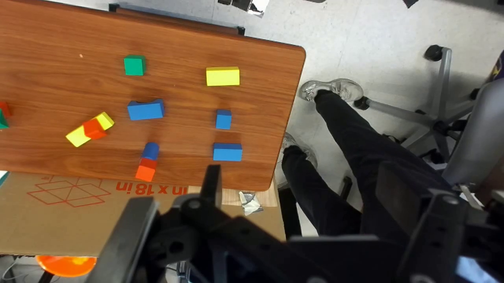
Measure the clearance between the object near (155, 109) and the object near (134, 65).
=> 5 cm
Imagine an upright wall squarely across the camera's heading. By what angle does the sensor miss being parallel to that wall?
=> 62°
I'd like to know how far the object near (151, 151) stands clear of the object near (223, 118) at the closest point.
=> 13 cm
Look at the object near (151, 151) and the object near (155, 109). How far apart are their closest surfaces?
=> 6 cm
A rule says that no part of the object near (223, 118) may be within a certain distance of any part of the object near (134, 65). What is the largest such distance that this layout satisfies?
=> 15 cm
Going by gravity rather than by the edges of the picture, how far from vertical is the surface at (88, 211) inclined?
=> 16°
